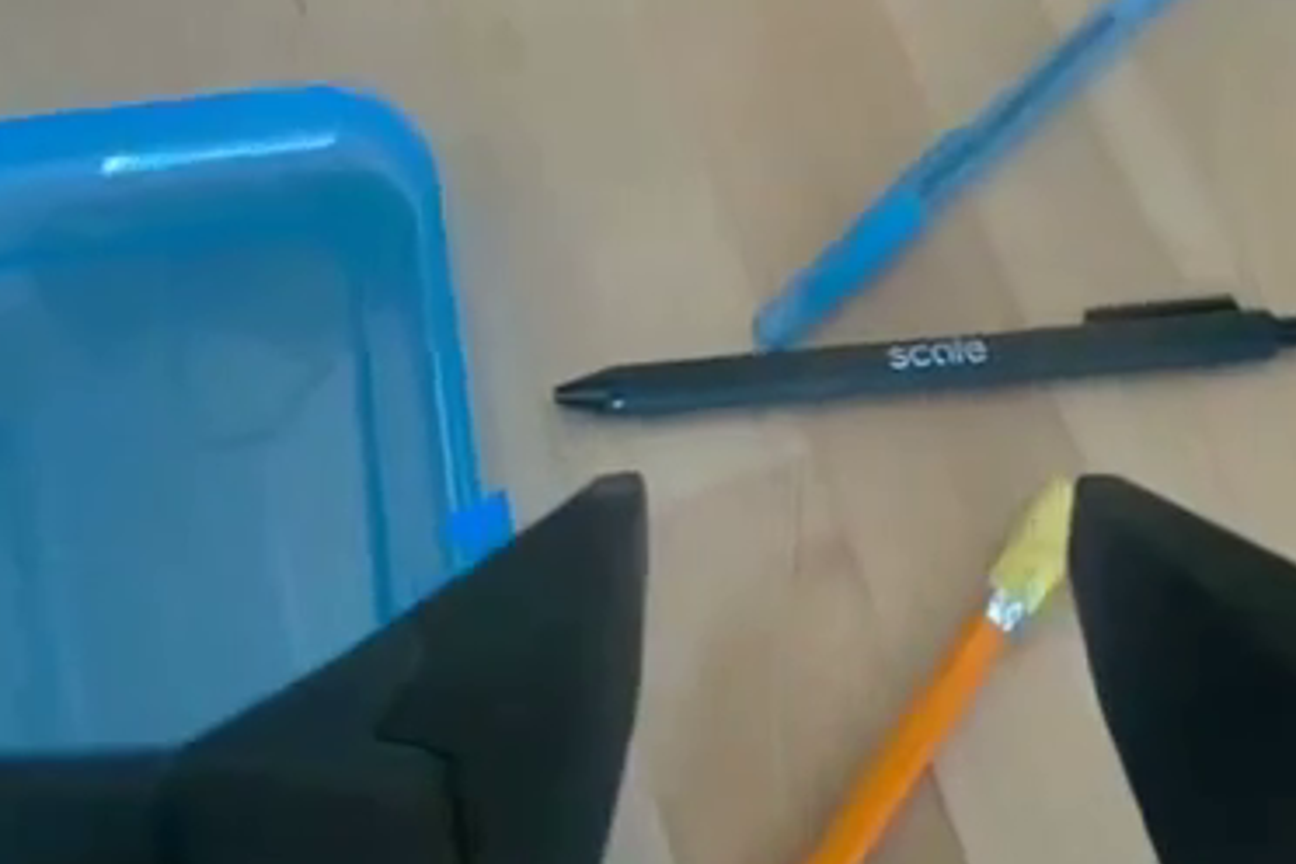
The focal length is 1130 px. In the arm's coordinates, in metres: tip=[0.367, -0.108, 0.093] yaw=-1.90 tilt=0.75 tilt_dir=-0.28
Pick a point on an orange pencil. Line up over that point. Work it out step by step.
Orange pencil: at (890, 750)
Spot straight below the gripper: (839, 687)
Offset right in the image ≈ 0.008 m
Offset up in the image ≈ -0.012 m
Image right, in the arm's axes = (cos(yaw), sin(yaw)) = (cos(-1.90), sin(-1.90)) = (-0.323, -0.946)
Image up, in the arm's axes = (-sin(yaw), cos(yaw)) = (0.946, -0.323)
Move = offset right × image right + offset up × image up = 0.008 × (-0.323, -0.946) + (-0.012) × (0.946, -0.323) = (-0.014, -0.004) m
Target = tip + move = (0.367, -0.108) + (-0.014, -0.004) = (0.353, -0.112) m
Distance to move = √((-0.014)² + (-0.004)²) = 0.015 m
Lined up to begin with (within 0.02 m)? 0.015 < 0.02, so yes
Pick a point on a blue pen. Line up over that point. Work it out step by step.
Blue pen: at (1036, 92)
Spot straight below the gripper: (839, 687)
Offset right in the image ≈ 0.046 m
Offset up in the image ≈ 0.123 m
Image right, in the arm's axes = (cos(yaw), sin(yaw)) = (cos(-1.90), sin(-1.90)) = (-0.323, -0.946)
Image up, in the arm's axes = (-sin(yaw), cos(yaw)) = (0.946, -0.323)
Move = offset right × image right + offset up × image up = 0.046 × (-0.323, -0.946) + 0.123 × (0.946, -0.323) = (0.101, -0.083) m
Target = tip + move = (0.367, -0.108) + (0.101, -0.083) = (0.468, -0.191) m
Distance to move = √(0.101² + (-0.083)²) = 0.131 m
Lined up to begin with (within 0.02 m)? 0.131 ≥ 0.02, so no
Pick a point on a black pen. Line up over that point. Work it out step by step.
Black pen: at (942, 360)
Spot straight below the gripper: (839, 687)
Offset right in the image ≈ 0.020 m
Offset up in the image ≈ 0.059 m
Image right, in the arm's axes = (cos(yaw), sin(yaw)) = (cos(-1.90), sin(-1.90)) = (-0.323, -0.946)
Image up, in the arm's axes = (-sin(yaw), cos(yaw)) = (0.946, -0.323)
Move = offset right × image right + offset up × image up = 0.020 × (-0.323, -0.946) + 0.059 × (0.946, -0.323) = (0.049, -0.038) m
Target = tip + move = (0.367, -0.108) + (0.049, -0.038) = (0.416, -0.146) m
Distance to move = √(0.049² + (-0.038)²) = 0.062 m
Lined up to begin with (within 0.02 m)? 0.062 ≥ 0.02, so no
